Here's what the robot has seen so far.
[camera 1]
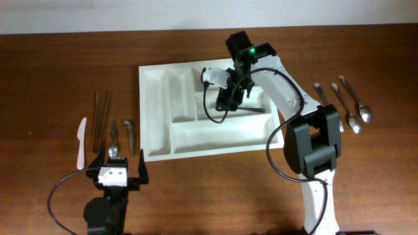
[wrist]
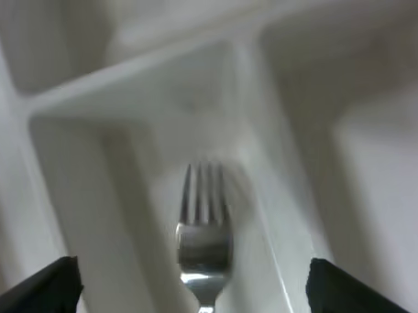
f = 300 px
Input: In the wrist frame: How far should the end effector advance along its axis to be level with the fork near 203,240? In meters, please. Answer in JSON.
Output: {"answer_m": 0.045}
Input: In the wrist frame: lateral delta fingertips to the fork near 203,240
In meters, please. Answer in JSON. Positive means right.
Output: {"right_m": 0.006}
